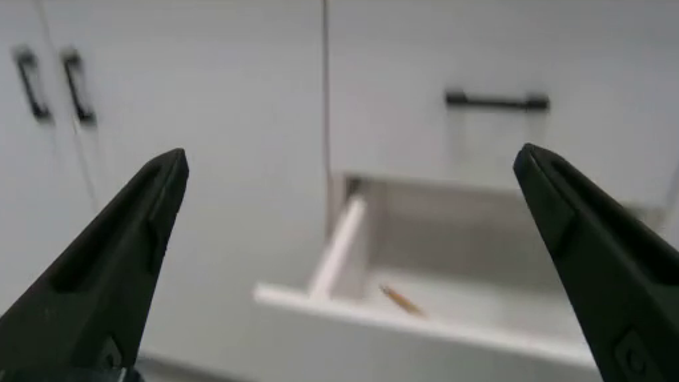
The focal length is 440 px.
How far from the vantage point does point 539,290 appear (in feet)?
2.004

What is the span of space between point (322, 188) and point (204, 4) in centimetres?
26.2

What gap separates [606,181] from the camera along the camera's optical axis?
48.6 centimetres

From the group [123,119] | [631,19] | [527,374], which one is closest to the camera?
[527,374]

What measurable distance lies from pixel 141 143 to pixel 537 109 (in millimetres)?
506

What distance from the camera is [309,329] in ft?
1.166

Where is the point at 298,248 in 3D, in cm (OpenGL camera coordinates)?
(-5.8, -8.1, -60.9)

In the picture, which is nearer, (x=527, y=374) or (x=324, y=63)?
(x=527, y=374)

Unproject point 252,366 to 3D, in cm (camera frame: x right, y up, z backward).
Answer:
(-14.7, -29.5, -72.5)

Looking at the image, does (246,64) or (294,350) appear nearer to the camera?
(294,350)

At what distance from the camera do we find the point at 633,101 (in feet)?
1.478

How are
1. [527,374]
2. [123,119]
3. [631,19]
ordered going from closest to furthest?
[527,374] → [631,19] → [123,119]

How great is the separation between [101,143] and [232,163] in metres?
0.207

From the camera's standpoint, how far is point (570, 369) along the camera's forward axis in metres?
0.315

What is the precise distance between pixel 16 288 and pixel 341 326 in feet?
2.490

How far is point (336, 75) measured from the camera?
0.505 metres

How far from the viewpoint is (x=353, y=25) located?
0.479m

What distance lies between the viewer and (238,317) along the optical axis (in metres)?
0.685

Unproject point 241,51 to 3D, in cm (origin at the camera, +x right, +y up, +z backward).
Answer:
(-11.8, 16.7, -51.7)

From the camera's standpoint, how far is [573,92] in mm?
460

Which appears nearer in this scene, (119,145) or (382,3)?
(382,3)

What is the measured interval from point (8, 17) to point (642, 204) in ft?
2.717

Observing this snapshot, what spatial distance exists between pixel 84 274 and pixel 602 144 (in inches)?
20.21
